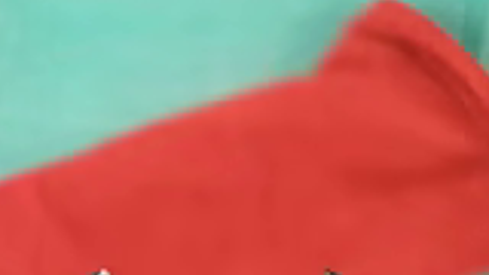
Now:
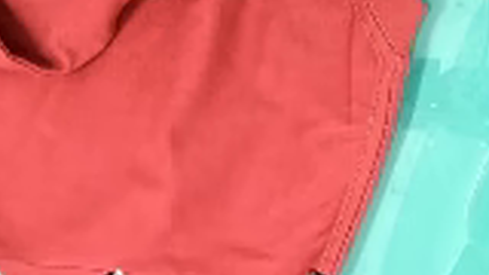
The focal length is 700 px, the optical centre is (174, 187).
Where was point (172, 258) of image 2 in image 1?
out of view
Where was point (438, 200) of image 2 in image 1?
out of view
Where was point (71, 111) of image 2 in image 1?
out of view
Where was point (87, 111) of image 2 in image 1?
out of view
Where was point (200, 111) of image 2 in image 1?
out of view
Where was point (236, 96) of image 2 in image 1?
out of view
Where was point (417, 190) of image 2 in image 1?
out of view
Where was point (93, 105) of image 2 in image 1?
out of view
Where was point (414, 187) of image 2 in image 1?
out of view
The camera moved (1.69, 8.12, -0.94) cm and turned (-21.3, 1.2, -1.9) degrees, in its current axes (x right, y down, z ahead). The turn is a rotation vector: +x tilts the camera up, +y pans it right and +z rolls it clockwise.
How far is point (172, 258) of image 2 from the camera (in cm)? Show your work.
In image 1: out of view, so can't triangulate
Estimated depth ≈ 40.1 cm
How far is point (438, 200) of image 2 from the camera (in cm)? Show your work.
In image 1: out of view, so can't triangulate
Estimated depth ≈ 34.7 cm
